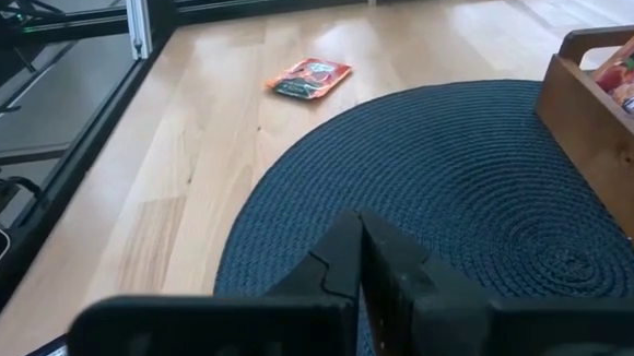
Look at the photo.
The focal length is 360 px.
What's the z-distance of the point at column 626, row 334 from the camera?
About 3.4 centimeters

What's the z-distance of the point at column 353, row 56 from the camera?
About 39.5 centimeters

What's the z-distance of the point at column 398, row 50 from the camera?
About 39.4 centimeters

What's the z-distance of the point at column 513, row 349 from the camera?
About 3.6 centimeters

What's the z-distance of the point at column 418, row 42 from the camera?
About 40.5 centimeters

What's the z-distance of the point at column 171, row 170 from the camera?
About 28.4 centimeters

